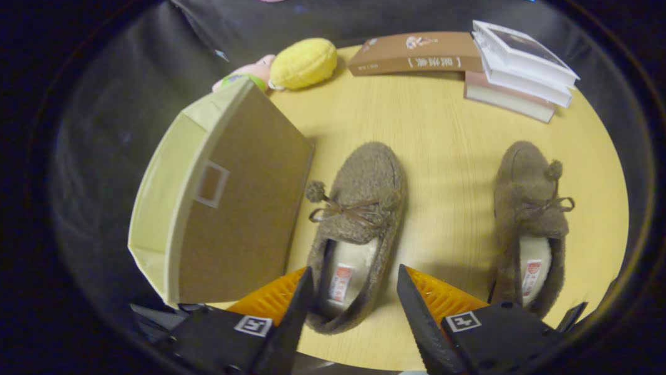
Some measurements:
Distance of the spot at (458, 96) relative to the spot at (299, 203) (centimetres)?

About 33.8 centimetres

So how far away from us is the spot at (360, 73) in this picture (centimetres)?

About 37.8 centimetres

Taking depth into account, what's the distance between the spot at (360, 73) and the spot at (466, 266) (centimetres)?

About 44.6 centimetres

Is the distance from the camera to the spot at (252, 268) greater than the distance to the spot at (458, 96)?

No

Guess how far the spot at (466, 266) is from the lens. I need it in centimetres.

About 18.0 centimetres

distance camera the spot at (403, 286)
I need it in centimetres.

About 11.9 centimetres

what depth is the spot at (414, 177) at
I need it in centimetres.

About 25.0 centimetres

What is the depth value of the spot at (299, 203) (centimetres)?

About 30.3 centimetres

